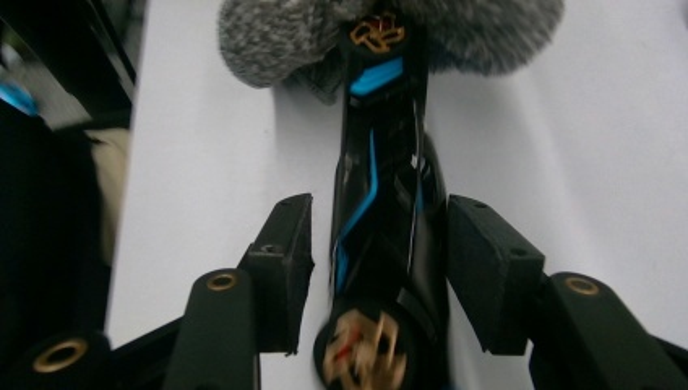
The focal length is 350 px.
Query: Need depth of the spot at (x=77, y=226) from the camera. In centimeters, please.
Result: 23.0 centimeters
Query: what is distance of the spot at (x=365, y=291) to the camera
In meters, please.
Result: 0.080 meters
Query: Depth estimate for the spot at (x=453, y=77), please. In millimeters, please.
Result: 178 millimeters
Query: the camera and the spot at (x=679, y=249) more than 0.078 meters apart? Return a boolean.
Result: True
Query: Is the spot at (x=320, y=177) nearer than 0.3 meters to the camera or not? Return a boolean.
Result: True
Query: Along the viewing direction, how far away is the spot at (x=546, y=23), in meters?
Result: 0.095 meters
